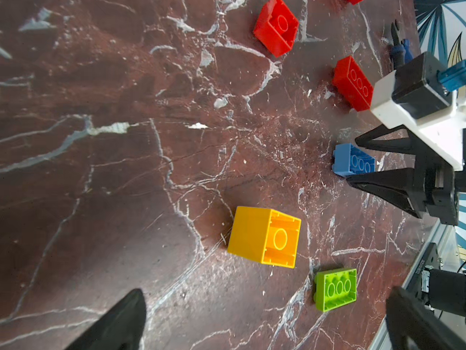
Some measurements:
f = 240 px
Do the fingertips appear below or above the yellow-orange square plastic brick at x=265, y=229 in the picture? Below
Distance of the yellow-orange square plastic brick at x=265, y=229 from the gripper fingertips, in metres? 0.063 metres
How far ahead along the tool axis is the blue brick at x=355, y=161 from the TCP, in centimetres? 19.2 centimetres
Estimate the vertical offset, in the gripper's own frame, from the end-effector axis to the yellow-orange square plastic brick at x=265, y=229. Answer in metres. Down 0.022 metres
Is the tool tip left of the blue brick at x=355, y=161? Yes
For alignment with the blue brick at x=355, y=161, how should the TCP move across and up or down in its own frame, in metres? Right 0.105 metres, down 0.045 metres
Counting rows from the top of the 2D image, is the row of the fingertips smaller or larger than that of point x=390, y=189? Larger
